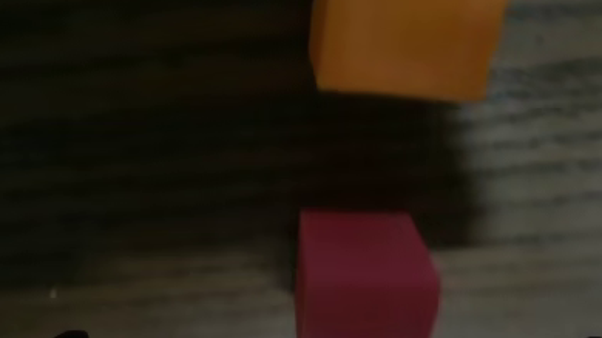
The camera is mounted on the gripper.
Prompt: Measure pixel column 199, row 195 to pixel column 87, row 165, straight line. I need it in cm.
Response: ~2.4 centimetres

Prompt: Could you estimate how far pixel column 275, row 93 is from the camera? I need it in cm.
Response: ~10.2 centimetres

Prompt: Which one is closer to the lens, pixel column 434, row 82 or pixel column 199, row 195, in this image?
Response: Pixel column 434, row 82

Prompt: Kindly provide the distance between pixel column 201, row 209 and pixel column 358, row 185. I need it in cm.
Response: ~3.5 centimetres

Prompt: From the camera's point of view, is pixel column 201, row 209 or pixel column 361, row 289 farther away?
Response: Pixel column 201, row 209

